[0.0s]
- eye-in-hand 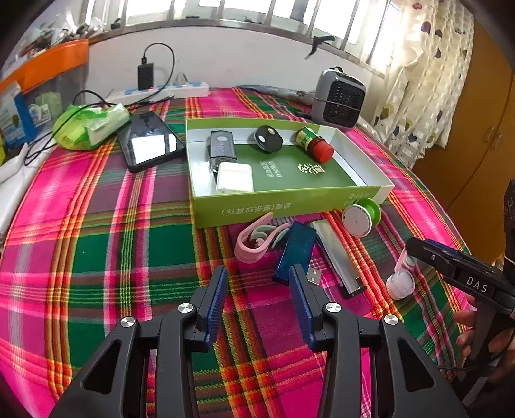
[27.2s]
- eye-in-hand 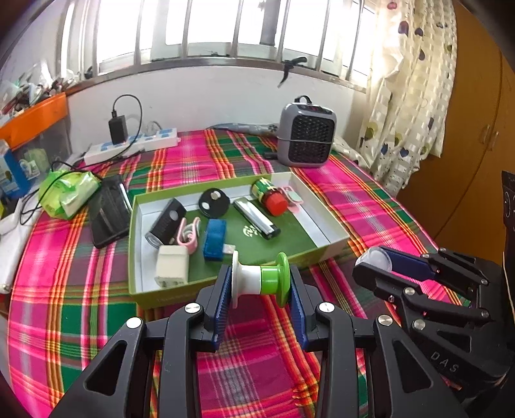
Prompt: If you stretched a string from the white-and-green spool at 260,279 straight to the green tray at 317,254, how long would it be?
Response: Around 123 millimetres

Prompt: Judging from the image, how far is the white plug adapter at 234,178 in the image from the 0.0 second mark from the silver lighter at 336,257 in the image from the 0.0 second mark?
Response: Around 110 millimetres

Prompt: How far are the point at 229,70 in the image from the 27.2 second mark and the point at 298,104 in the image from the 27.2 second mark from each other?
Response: Around 279 millimetres

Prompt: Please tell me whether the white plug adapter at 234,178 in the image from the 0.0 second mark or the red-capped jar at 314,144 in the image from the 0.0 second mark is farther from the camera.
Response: The red-capped jar

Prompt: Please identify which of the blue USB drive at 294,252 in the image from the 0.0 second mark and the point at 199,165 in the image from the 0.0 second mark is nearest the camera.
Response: The blue USB drive at 294,252 in the image from the 0.0 second mark

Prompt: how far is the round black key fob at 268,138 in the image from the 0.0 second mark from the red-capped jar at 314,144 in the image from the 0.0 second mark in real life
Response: Around 63 millimetres

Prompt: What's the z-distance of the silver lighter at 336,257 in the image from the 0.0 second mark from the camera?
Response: Around 152 millimetres

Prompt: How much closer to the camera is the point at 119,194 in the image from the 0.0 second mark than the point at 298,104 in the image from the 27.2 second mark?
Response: 153 millimetres

